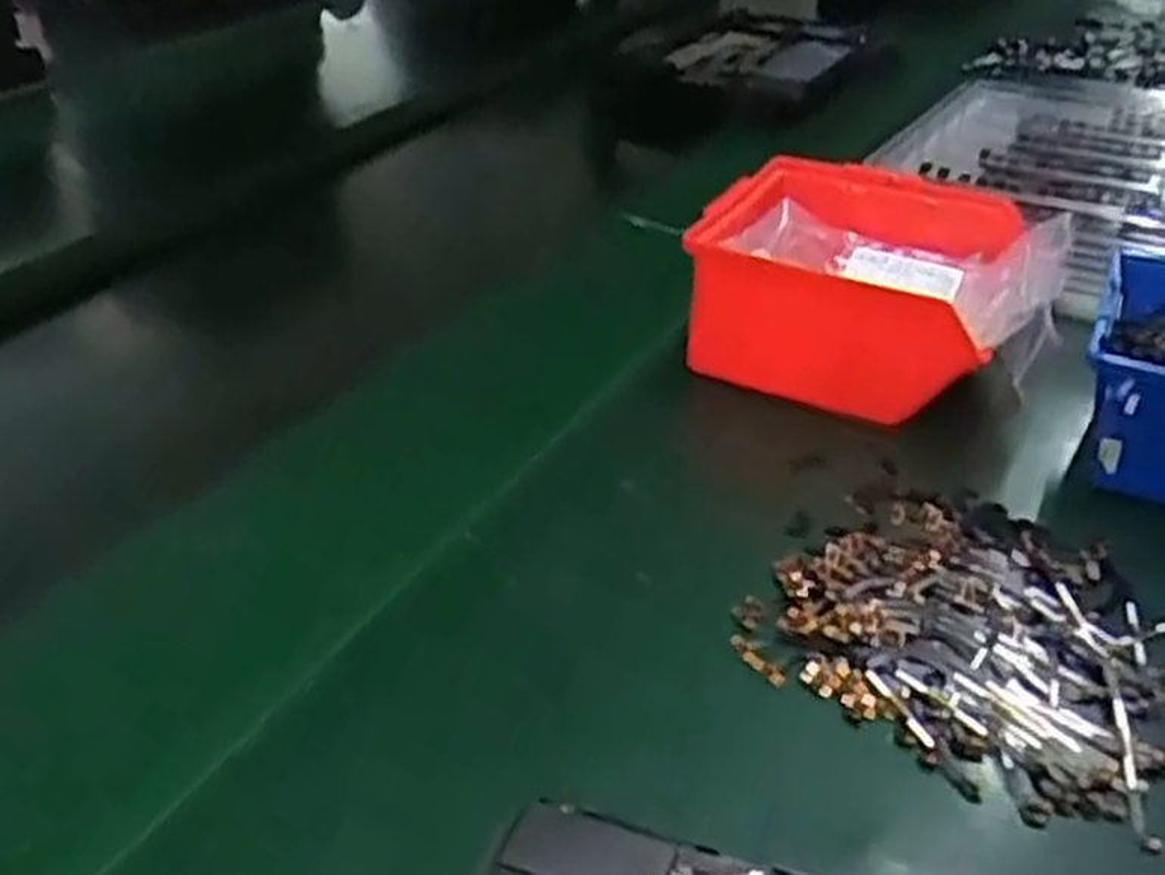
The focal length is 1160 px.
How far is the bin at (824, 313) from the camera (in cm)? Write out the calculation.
Endpoints: (692, 283), (992, 353)
Real size ≈ 13.9 cm
Apparent size = √((992 - 692)² + (353 - 283)²) = 308 px
Distance from the camera = focal length × real size / apparent size = 1160 × 13.9 / 308 = 52.4 cm
